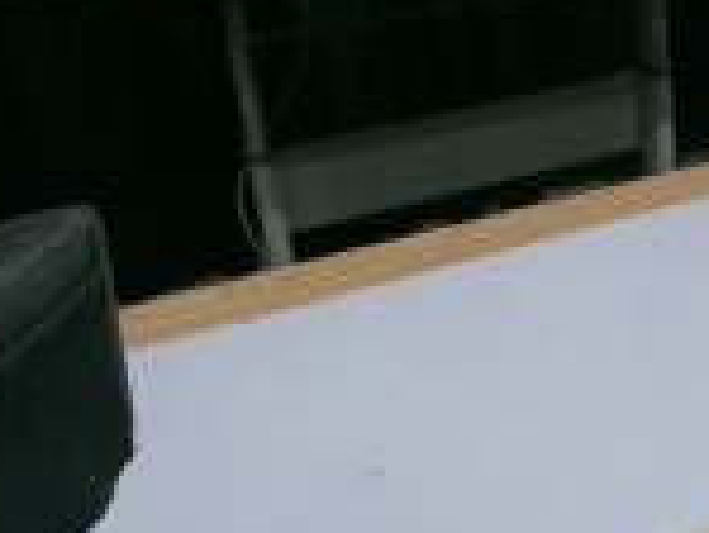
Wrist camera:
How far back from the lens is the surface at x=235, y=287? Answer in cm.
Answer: 51.8 cm
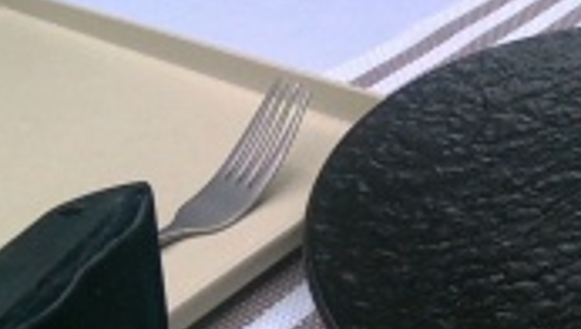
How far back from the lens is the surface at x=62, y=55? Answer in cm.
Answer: 40.4 cm
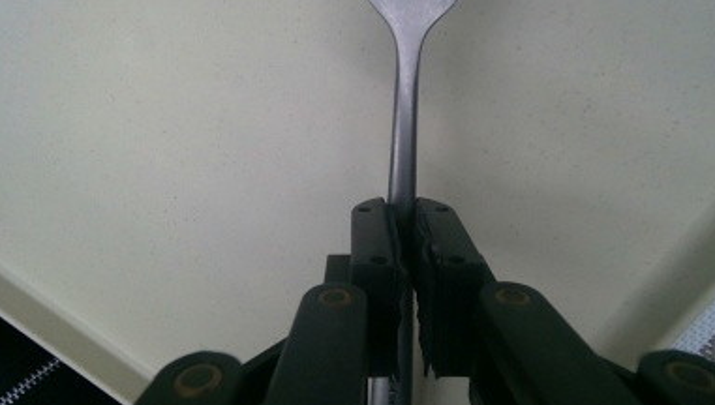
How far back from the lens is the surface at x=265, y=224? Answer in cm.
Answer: 14.7 cm
